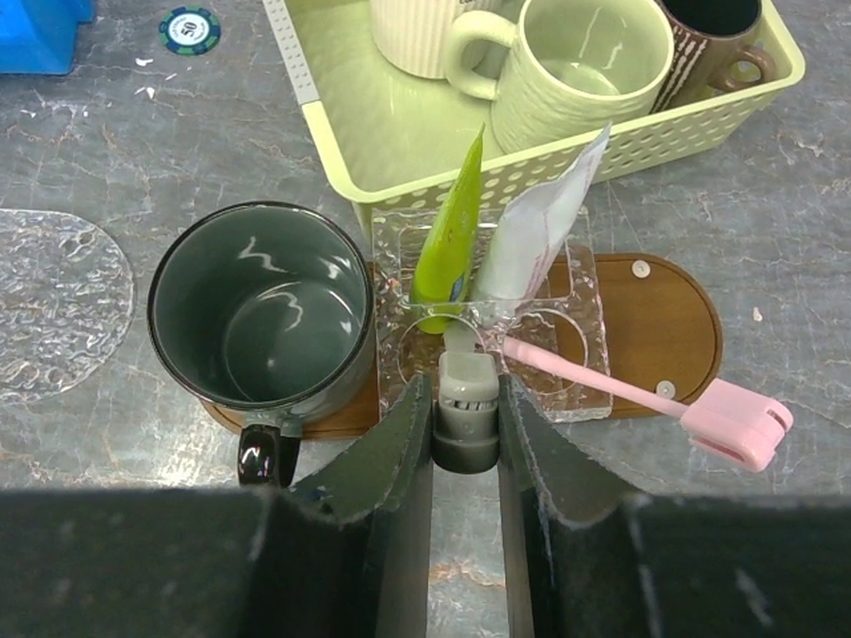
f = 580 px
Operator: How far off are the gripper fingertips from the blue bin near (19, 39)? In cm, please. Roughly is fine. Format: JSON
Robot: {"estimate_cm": 36}
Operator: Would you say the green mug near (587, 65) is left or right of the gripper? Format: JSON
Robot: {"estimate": "right"}
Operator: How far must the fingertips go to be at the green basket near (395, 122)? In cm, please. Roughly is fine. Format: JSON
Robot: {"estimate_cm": 29}
